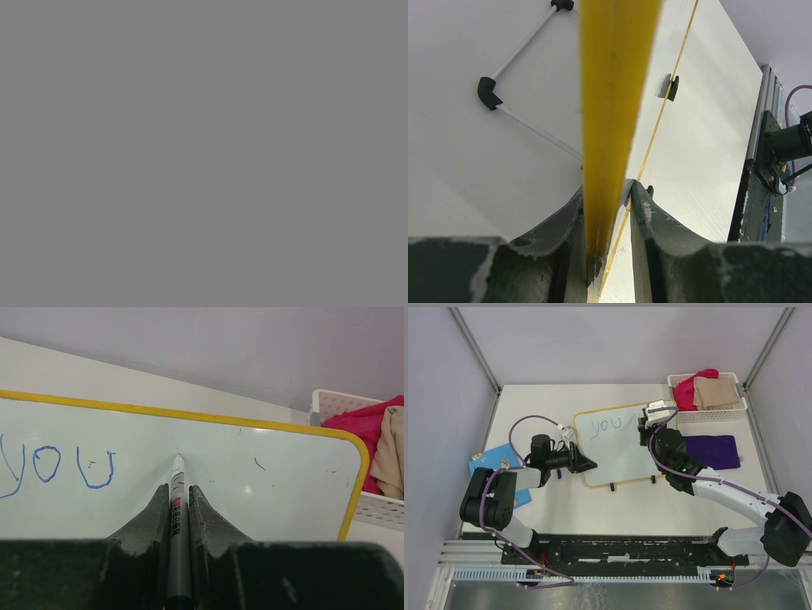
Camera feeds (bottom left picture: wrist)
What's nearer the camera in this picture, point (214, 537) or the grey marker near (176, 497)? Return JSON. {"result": "point (214, 537)"}
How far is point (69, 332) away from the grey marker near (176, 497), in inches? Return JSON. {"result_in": 24}
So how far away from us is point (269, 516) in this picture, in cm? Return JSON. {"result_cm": 23}
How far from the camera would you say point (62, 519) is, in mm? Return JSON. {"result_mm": 227}
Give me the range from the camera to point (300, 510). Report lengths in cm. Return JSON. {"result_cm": 23}
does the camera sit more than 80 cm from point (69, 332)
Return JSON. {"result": false}
